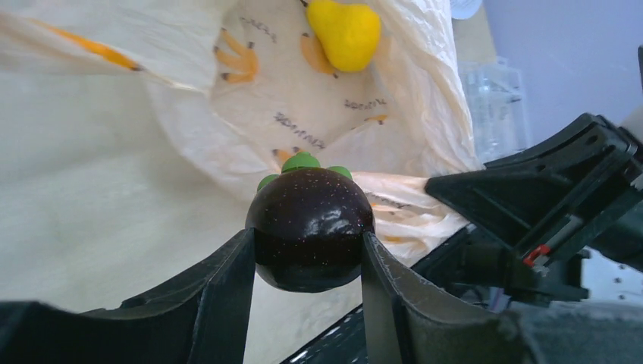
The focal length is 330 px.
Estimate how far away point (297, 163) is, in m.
0.180
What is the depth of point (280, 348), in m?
0.329
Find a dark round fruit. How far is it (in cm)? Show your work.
Location: (311, 229)
Edge pixels: (294, 168), (328, 288)
Span in the image = √((328 - 294)² + (288 - 168)²) = 125 px
True span ≈ 5.7 cm
Distance from the camera = focal length × true span / span in the image = 330 × 5.7 / 125 = 15.0 cm
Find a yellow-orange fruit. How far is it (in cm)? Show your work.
Location: (346, 31)
Edge pixels: (315, 36), (380, 36)
Span in the image = 380 - 315 = 65 px
True span ≈ 7.1 cm
Distance from the camera = focal length × true span / span in the image = 330 × 7.1 / 65 = 36.0 cm
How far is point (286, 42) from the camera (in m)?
0.360
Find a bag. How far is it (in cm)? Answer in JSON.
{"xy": [303, 114], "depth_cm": 36.4}
